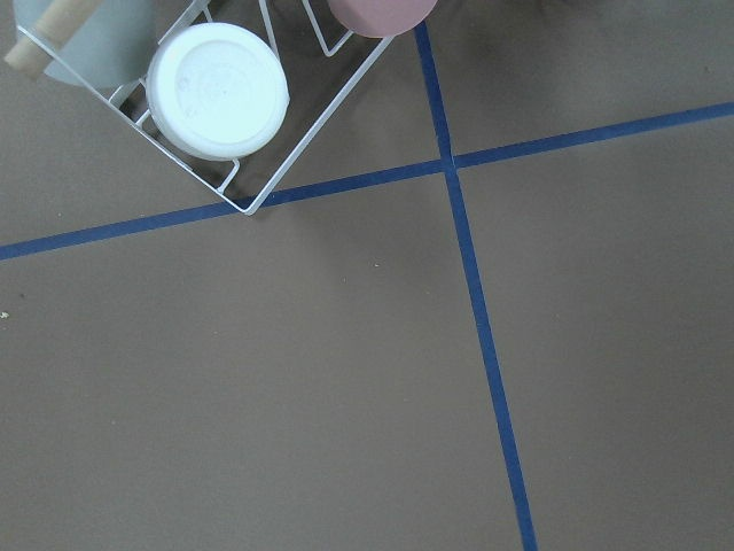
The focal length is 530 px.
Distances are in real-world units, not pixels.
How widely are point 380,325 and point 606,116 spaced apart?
0.752 feet

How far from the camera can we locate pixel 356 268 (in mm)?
393

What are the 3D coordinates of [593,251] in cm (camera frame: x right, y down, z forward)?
(16.6, -2.0, 39.2)

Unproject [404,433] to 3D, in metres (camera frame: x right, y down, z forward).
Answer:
(0.027, 0.112, 0.386)

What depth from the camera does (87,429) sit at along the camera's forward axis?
0.388 m

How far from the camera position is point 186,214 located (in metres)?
0.396

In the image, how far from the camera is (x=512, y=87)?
39.9cm

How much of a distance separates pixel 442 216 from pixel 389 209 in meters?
0.039

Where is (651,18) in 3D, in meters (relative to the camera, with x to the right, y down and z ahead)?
(0.215, -0.196, 0.401)

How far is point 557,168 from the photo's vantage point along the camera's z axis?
396 millimetres

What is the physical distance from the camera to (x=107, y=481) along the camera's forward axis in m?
0.386

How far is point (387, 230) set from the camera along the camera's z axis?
394 mm

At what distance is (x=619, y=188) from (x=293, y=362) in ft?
0.895

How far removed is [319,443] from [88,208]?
0.244 metres

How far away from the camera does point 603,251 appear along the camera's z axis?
39.2cm

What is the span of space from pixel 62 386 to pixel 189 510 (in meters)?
0.130

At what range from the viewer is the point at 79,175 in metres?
0.398

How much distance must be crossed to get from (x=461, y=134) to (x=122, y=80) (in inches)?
9.06
